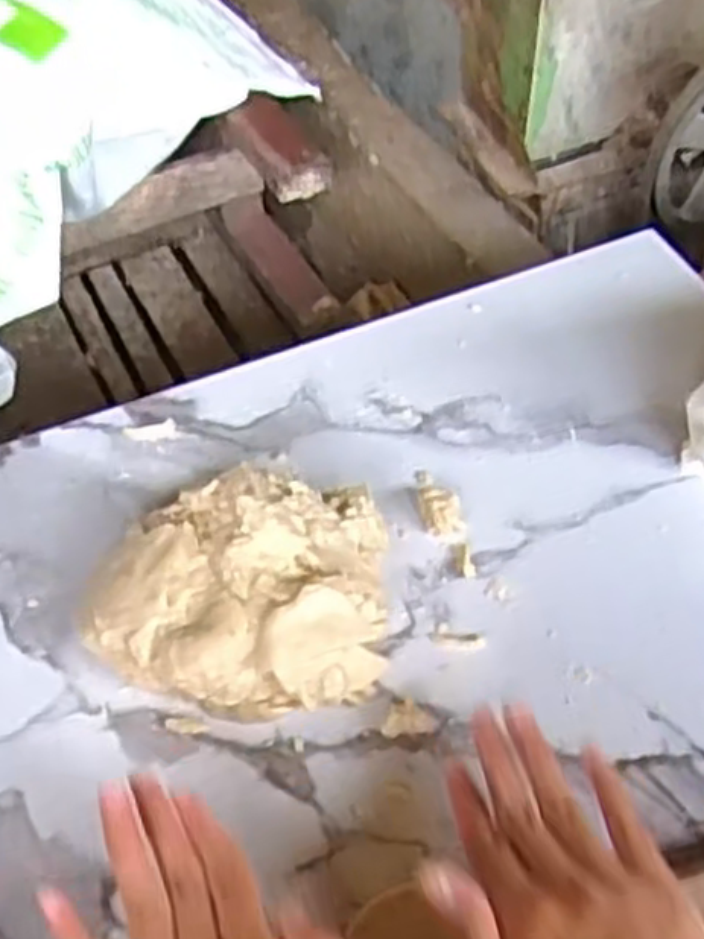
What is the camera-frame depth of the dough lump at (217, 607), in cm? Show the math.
Edges: (84, 605), (390, 605)
Actual span parallel to the image plane: about 13.9 cm
Span in pixels = 390 - 84 = 306 px
Focal length: about 1080 px
Depth = focal length * actual span / span in pixels = 1080 * 13.9 / 306 = 49.1 cm
